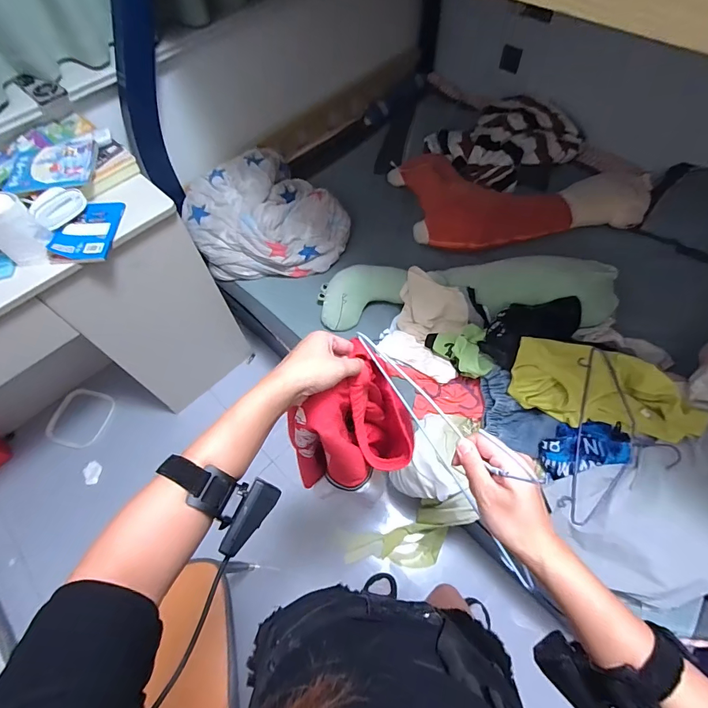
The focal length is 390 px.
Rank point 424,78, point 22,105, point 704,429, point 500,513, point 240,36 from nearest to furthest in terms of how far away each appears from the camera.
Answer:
1. point 500,513
2. point 704,429
3. point 22,105
4. point 240,36
5. point 424,78

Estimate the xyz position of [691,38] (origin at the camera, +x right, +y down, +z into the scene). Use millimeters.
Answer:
(328, -307, 378)

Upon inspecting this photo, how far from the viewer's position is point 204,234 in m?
1.298

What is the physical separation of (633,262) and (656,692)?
4.773ft

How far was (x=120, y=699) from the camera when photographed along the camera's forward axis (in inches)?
9.24

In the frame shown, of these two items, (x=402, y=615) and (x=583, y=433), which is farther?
(x=583, y=433)

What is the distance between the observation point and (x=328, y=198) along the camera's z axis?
1.389 m

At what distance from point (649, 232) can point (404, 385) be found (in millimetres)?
1035

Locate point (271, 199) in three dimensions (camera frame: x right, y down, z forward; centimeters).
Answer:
(-28.9, -54.3, 137.0)

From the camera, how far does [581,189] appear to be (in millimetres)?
1347

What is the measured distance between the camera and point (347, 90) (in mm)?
1632

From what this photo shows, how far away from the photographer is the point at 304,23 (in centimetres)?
139.0

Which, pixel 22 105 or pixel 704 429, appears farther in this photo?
pixel 22 105

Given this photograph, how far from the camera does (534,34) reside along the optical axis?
1507 mm

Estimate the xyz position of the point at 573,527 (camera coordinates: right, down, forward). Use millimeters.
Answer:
(502, 396, 888)

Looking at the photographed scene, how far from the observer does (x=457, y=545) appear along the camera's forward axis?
127.6cm

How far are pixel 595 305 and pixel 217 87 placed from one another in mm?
1387

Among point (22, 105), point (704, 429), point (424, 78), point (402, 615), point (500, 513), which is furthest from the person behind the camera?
point (424, 78)

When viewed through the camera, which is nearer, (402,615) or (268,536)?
(402,615)

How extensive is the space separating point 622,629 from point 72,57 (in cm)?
168.0

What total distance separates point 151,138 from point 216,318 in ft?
1.898

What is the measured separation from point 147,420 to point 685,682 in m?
1.567

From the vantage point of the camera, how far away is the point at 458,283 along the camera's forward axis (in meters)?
1.151
